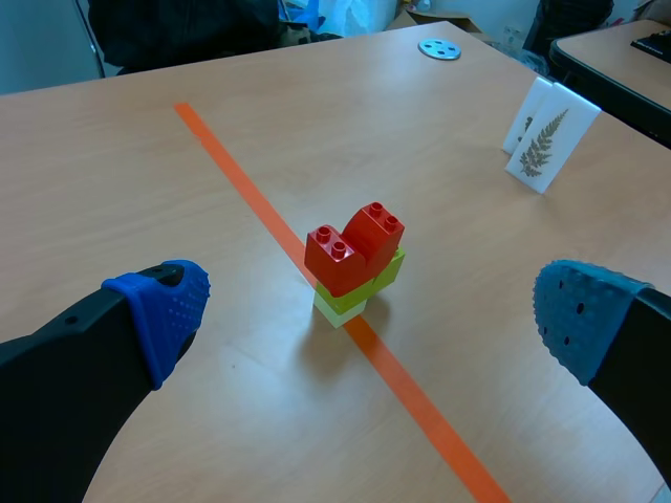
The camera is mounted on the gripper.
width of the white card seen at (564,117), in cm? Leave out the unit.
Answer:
5.4
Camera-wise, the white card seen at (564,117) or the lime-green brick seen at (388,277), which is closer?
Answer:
lime-green brick
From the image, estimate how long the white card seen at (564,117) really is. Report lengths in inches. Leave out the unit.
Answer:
4.3
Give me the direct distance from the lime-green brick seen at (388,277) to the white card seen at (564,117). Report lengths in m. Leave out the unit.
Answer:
0.284
